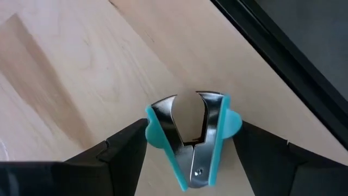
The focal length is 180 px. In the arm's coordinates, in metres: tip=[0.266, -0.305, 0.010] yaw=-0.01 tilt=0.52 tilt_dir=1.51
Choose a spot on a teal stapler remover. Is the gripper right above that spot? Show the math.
Teal stapler remover: at (190, 144)
Going straight down, the gripper lands at: (190, 130)
Error right in the image: about -0.002 m
Error up in the image: about -0.008 m
Image right, in the arm's axes = (cos(yaw), sin(yaw)) = (cos(-0.01), sin(-0.01)) = (1.000, -0.010)
Image up, in the arm's axes = (-sin(yaw), cos(yaw)) = (0.010, 1.000)
Move = error right * image right + error up * image up = -0.002 * (1.000, -0.010) + (-0.008) * (0.010, 1.000) = (-0.002, -0.008) m
Target = tip + move = (0.266, -0.305) + (-0.002, -0.008) = (0.264, -0.313) m
Distance to move = sqrt((-0.002)^2 + (-0.008)^2) = 0.008 m
Lined up (within 0.02 m)? 0.008 < 0.02, so yes
